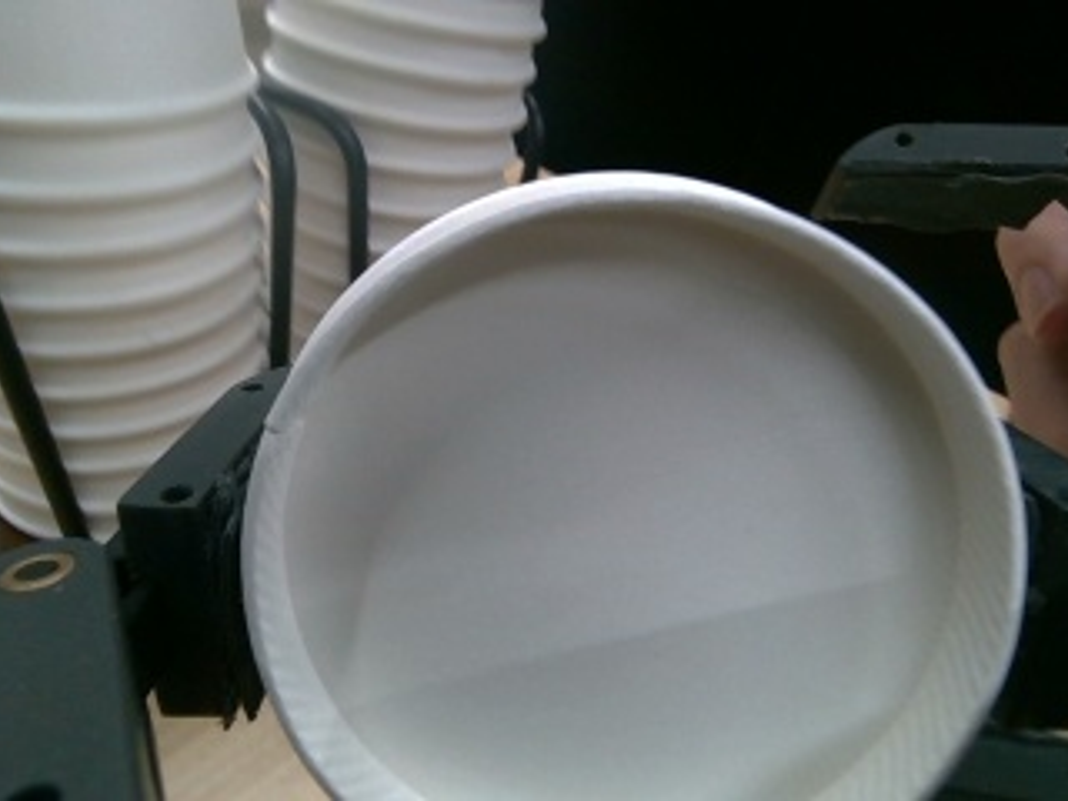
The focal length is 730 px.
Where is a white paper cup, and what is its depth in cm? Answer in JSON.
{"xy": [632, 532], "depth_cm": 7.9}
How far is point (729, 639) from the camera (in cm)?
7.9
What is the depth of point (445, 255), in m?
0.07
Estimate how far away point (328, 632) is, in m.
0.08
